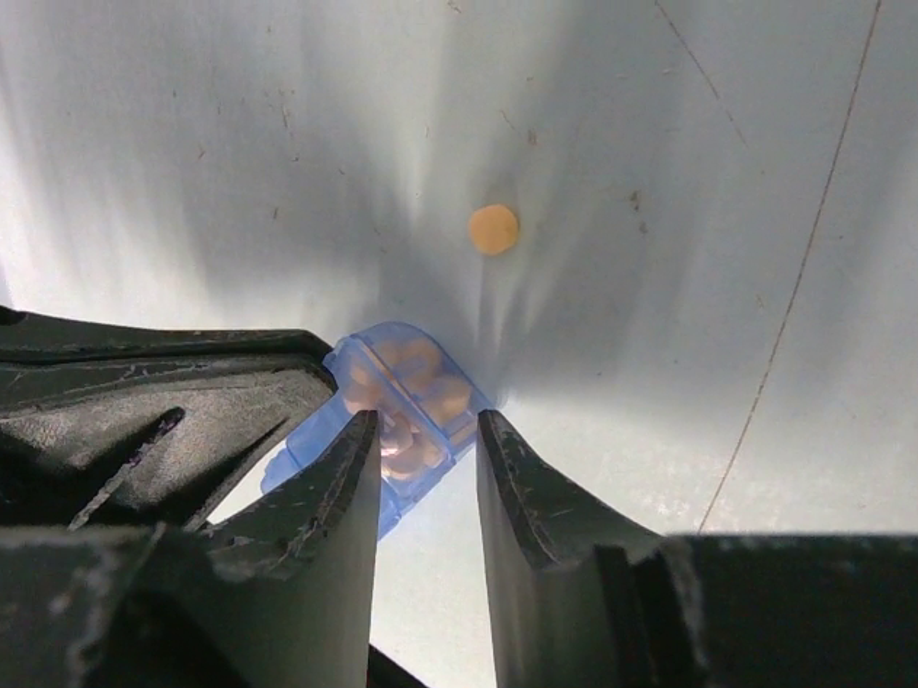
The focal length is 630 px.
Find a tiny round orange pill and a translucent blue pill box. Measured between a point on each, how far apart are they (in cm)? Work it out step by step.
Tiny round orange pill: at (493, 221), depth ≈ 13.4 cm
Translucent blue pill box: at (399, 377), depth ≈ 14.6 cm
Gap in the image plane ≈ 4.0 cm
Depth gap = 14.6 - 13.4 = 1.2 cm
Total distance = √(gap in the image plane² + depth gap²) = √(4.0² + 1.2²) = 4.2 cm
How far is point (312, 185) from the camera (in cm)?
17.0
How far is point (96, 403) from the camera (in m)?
0.140
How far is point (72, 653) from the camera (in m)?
0.031
